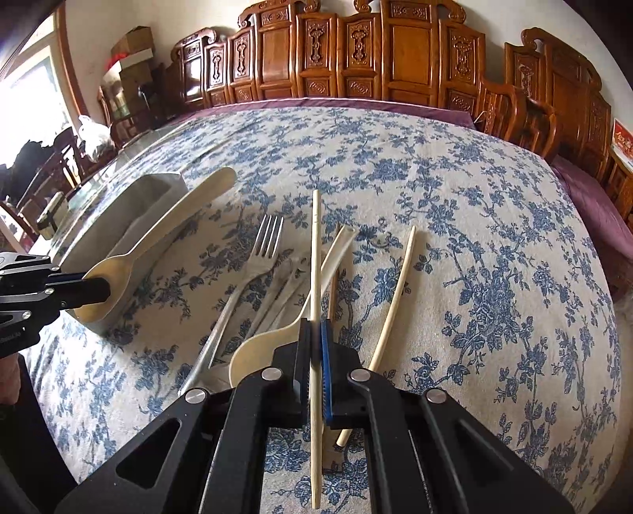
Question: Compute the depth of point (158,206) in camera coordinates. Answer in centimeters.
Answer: About 21.5 centimeters

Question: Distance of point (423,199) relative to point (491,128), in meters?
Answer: About 0.686 meters

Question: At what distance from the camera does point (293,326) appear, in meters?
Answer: About 0.164 meters

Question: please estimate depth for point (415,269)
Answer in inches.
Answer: About 7.6 inches

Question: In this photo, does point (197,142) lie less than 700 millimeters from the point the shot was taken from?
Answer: Yes

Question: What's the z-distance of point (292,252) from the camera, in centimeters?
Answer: About 21.9 centimeters

